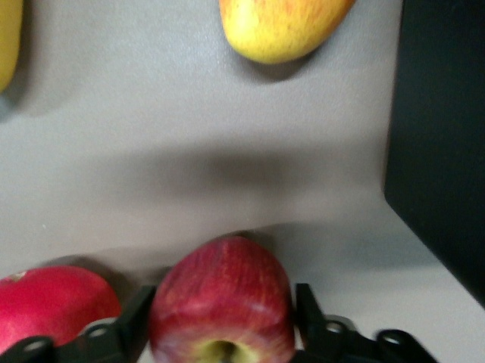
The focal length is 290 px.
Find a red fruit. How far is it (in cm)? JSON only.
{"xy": [221, 306], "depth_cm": 10.8}
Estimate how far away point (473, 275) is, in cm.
8.9
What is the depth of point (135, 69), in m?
0.143
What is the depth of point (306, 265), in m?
0.176
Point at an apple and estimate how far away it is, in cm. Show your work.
Location: (271, 32)
Edges: (224, 32), (332, 32)
Size in the image = 332 - 224 = 108 px
Real size ≈ 4.0 cm
Depth = focal length × real size / size in the image = 290 × 4.0 / 108 = 10.7 cm
